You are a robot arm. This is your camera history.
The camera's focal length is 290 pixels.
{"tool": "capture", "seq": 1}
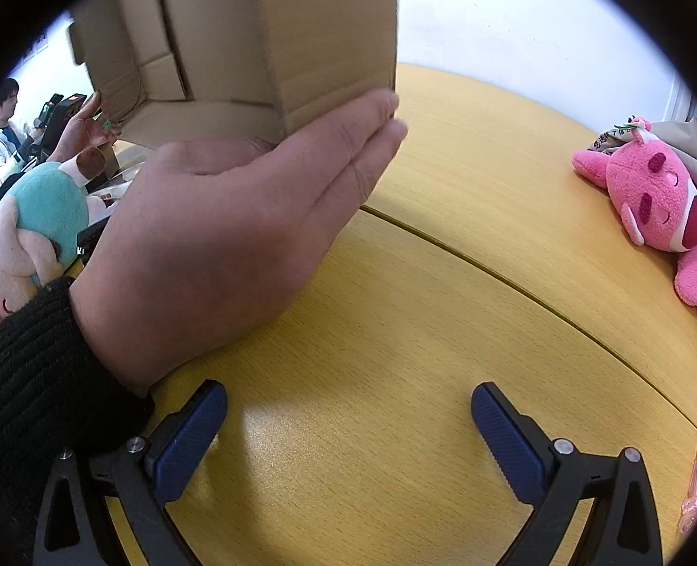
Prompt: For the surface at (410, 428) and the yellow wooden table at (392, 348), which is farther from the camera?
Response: The yellow wooden table at (392, 348).

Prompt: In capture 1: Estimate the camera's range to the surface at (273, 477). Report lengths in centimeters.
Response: ~9.9 centimetres.

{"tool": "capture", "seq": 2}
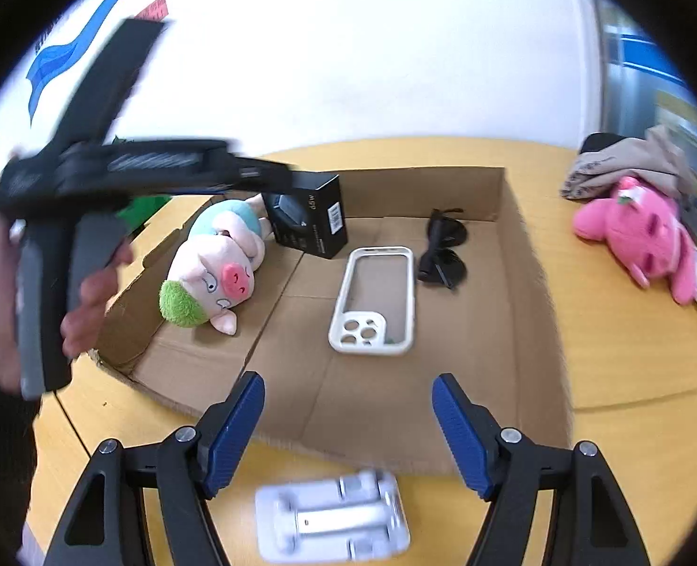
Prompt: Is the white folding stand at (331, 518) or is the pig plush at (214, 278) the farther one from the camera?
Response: The pig plush.

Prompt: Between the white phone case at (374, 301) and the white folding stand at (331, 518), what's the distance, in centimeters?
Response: ~21.1 centimetres.

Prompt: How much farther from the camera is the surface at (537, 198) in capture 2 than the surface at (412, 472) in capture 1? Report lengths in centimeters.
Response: 32.5 centimetres.

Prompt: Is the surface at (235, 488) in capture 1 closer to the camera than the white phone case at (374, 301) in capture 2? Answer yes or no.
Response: Yes.

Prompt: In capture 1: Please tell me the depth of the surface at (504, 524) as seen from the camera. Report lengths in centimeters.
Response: ~7.9 centimetres.

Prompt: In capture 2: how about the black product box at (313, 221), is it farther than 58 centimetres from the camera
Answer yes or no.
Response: No.

